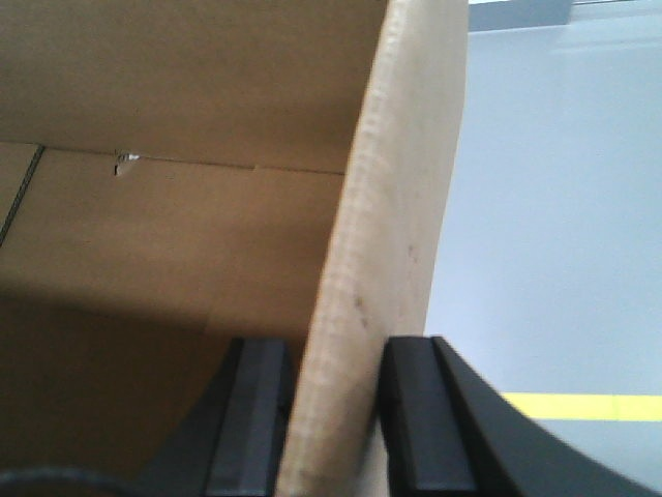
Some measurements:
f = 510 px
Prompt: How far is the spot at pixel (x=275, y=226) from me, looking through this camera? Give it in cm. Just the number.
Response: 35.1

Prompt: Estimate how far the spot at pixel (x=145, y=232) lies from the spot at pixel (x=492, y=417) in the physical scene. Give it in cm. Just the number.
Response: 33.3

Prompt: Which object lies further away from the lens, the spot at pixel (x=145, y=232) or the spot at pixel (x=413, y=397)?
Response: spot at pixel (x=145, y=232)

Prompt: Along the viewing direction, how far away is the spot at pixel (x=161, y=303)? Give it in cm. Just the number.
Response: 34.5

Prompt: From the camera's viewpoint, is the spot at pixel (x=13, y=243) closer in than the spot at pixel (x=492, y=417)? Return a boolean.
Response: false

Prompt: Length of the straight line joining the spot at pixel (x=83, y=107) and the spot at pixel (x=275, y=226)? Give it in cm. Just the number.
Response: 15.6

